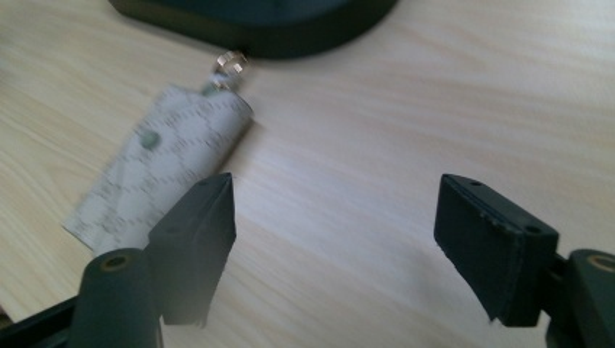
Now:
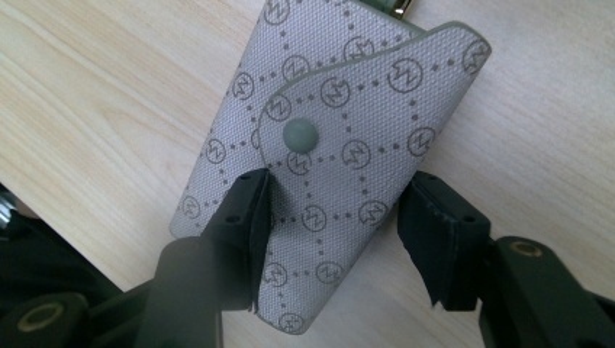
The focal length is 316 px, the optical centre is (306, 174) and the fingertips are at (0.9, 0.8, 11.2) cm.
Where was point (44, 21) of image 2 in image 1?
[36, 128]
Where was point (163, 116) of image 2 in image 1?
[91, 168]
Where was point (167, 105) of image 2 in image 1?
[95, 161]
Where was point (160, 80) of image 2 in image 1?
[95, 149]
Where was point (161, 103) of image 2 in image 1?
[92, 160]
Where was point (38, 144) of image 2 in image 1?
out of view
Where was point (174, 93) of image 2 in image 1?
[102, 154]
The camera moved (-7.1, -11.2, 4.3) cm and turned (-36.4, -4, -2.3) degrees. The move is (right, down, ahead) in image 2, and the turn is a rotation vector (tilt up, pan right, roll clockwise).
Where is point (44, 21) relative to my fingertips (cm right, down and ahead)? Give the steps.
Match in image 1: (36, 128)
Lens distortion: small
Corrected for the turn = (36, 128) rotated by (36.4, 4, 2.3) degrees = (-14, -141)
Disparity in y = -141 - 21 = -162 px
Pixels from centre = -141 - 174 = -315 px
Depth = (focal length × move down - pixels from centre × move ahead) / disparity = (316 × (-11.2) - (-315) × 4.3) / (-162) = (-3539.2 - (-1354.5)) / (-162) = -2184.7 / (-162) = 13.5 cm
Right of the camera = (x - centre x) × depth / focal length = (44 - 306) × 13.5 / 316 = -11.2 cm
Down from the camera = (y - centre y) × depth / focal length = (21 - 174) × 13.5 / 316 = -6.5 cm
Offset = (right, down, depth) - fingertips = (-11.2, -6.5, 13.5) - (0.9, 0.8, 11.2) = (-12.1, -7.3, 2.3) cm
Is that point where the fingertips would close? no
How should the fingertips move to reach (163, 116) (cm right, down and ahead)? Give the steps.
Match in image 1: (91, 168)
Lens distortion: small
Corrected for the turn = (91, 168) rotated by (36.4, 4, 2.3) degrees = (77, -73)
Disparity in y = -73 - 116 = -189 px
Pixels from centre = -73 - 174 = -247 px
Depth = (focal length × move down - pixels from centre × move ahead) / disparity = (316 × (-11.2) - (-247) × 4.3) / (-189) = (-3539.2 - (-1062.1)) / (-189) = -2477.1 / (-189) = 13.1 cm
Right of the camera = (x - centre x) × depth / focal length = (163 - 306) × 13.1 / 316 = -5.9 cm
Down from the camera = (y - centre y) × depth / focal length = (116 - 174) × 13.1 / 316 = -2.4 cm
Offset = (right, down, depth) - fingertips = (-5.9, -2.4, 13.1) - (0.9, 0.8, 11.2) = (-6.8, -3.2, 1.9) cm
Is that point where the fingertips would close? no
